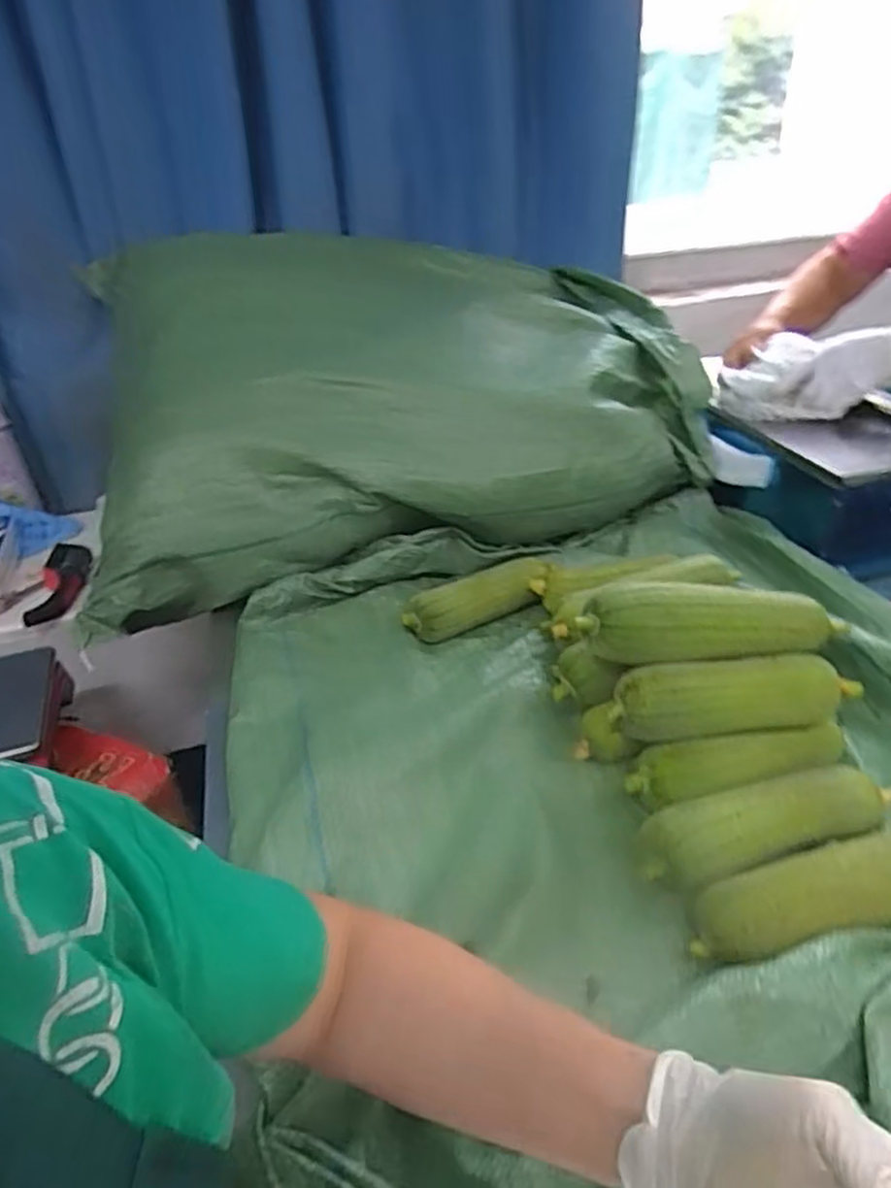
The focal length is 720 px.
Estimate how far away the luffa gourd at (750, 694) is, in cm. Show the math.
Edge pixels: (615, 707), (856, 689)
Physical size ≈ 21.8 cm
Apparent size = √((856 - 615)² + (707 - 689)²) = 242 px
Depth = focal length × physical size / apparent size = 720 × 21.8 / 242 = 64.9 cm
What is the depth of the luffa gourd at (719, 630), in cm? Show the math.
Edge pixels: (574, 626), (828, 613)
Physical size ≈ 23.2 cm
Apparent size = √((828 - 574)² + (626 - 613)²) = 254 px
Depth = focal length × physical size / apparent size = 720 × 23.2 / 254 = 65.8 cm
